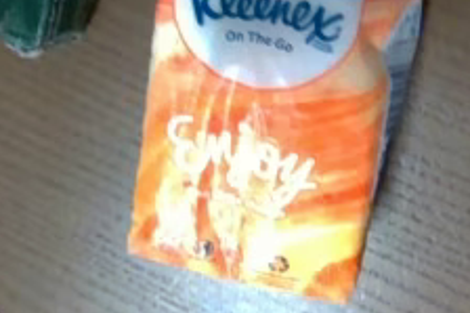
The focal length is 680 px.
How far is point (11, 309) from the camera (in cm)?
20.9
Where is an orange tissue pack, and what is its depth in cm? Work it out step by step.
Location: (286, 17)
Opposite edges: (150, 87), (389, 136)
Size in pixels = sqrt((389 - 150)^2 + (136 - 87)^2) = 244 px
True size: about 5.0 cm
Depth = focal length * true size / size in pixels = 680 * 5.0 / 244 = 13.9 cm
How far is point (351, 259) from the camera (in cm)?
14.8
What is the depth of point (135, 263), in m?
0.193
